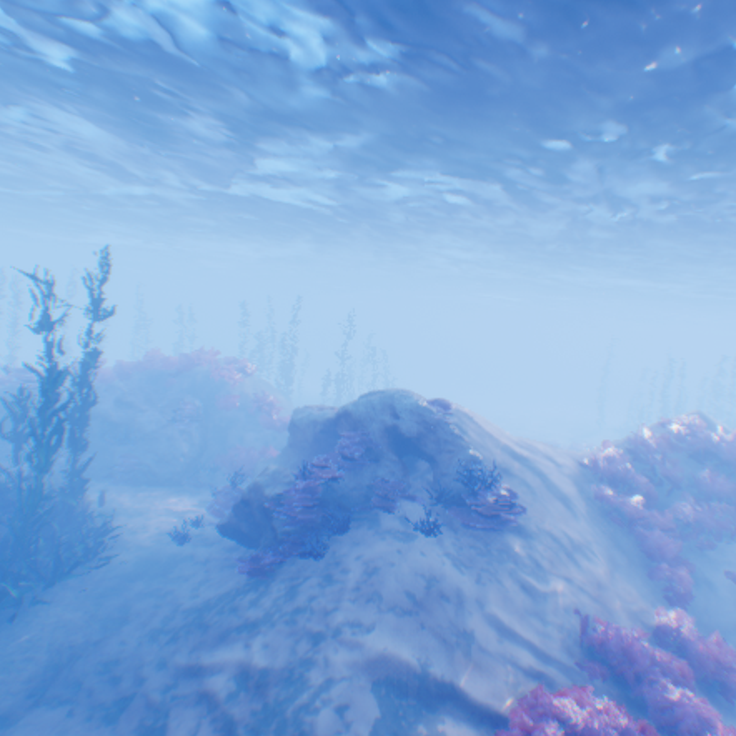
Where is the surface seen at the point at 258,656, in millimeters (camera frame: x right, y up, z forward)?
(-1705, -4587, 9041)

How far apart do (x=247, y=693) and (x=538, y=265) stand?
35379 millimetres

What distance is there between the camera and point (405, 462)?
1272 centimetres

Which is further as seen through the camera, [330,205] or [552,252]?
[552,252]

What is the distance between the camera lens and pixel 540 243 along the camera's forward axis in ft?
101

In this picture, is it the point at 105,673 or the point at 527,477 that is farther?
the point at 527,477

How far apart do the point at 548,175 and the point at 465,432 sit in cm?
1103

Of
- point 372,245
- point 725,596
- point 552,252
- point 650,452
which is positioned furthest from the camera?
point 372,245

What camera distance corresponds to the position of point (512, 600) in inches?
394

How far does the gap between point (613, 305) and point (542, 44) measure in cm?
5368

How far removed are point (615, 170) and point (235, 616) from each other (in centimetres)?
1740

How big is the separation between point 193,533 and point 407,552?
7116 mm

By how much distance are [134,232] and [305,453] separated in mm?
37026

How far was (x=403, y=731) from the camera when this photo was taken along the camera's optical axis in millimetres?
7700

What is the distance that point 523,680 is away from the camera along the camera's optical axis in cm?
871

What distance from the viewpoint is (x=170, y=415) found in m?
21.9

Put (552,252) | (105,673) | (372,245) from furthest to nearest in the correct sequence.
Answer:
(372,245), (552,252), (105,673)

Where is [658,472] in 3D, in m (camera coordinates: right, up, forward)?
(8.62, -3.03, 15.48)

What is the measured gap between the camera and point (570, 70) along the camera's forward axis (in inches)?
459

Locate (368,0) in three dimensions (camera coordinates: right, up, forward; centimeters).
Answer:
(4, 736, 1015)

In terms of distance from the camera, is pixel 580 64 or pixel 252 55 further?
pixel 252 55

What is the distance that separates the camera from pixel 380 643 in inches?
347

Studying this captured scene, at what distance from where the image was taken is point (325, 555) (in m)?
10.6
